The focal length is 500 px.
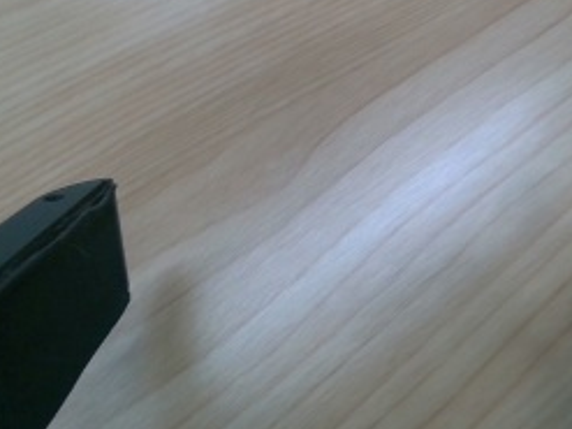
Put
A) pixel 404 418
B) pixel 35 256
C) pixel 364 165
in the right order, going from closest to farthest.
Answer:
pixel 35 256 < pixel 404 418 < pixel 364 165

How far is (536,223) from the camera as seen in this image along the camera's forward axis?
114 mm

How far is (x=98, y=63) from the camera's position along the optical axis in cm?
14.2

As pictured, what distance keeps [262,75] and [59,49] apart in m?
0.06

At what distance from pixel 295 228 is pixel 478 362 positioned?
0.05 m

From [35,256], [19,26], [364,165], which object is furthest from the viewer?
[19,26]

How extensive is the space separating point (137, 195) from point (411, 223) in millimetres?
66

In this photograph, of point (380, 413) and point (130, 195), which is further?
point (130, 195)

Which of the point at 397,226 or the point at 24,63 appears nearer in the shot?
the point at 397,226

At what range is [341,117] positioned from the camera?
129 millimetres

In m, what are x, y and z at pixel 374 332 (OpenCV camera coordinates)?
(0.019, 0.025, 0.108)

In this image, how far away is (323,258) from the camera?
0.378ft

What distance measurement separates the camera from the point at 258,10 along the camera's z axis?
5.73 inches

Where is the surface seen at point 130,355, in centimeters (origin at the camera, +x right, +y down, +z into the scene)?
(-3.3, 3.0, 11.0)

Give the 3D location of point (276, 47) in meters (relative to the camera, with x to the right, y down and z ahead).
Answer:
(-0.002, -0.046, 0.140)

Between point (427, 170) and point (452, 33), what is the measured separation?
0.04 meters

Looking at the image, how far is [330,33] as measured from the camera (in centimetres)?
14.1

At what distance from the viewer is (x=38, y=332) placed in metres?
0.07

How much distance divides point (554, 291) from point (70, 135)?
124 millimetres

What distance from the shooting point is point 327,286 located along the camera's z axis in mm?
112

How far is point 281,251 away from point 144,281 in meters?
0.03

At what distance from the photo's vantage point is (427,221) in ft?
0.38
